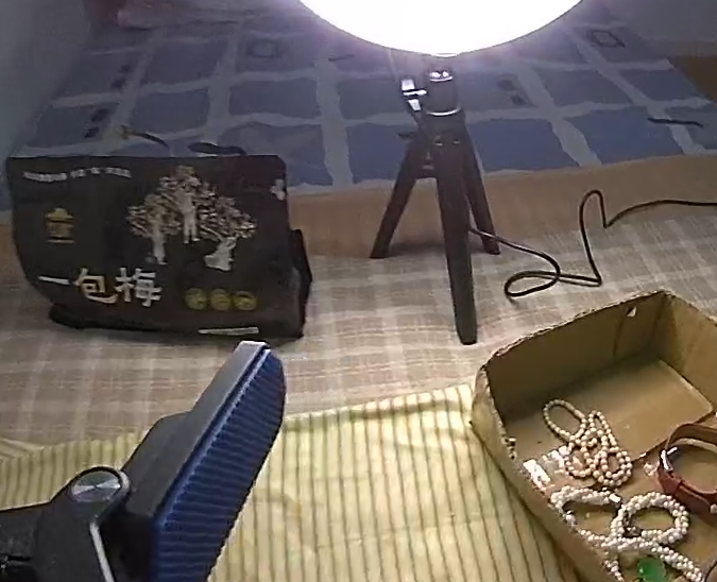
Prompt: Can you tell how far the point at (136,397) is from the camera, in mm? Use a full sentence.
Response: Relative to the camera, the point at (136,397) sits at a depth of 469mm.

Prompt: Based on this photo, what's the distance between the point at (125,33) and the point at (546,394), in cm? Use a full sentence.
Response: The distance separating the point at (125,33) and the point at (546,394) is roughly 101.3cm.

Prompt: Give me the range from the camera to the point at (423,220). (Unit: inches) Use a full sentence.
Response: From where the picture was taken, the point at (423,220) is about 24.4in away.

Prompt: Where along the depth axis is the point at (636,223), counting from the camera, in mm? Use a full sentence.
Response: Looking through the camera, the point at (636,223) is about 593mm away.

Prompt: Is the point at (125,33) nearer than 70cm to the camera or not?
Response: no

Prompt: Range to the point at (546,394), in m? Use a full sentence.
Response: In this image, the depth of the point at (546,394) is roughly 0.442m.

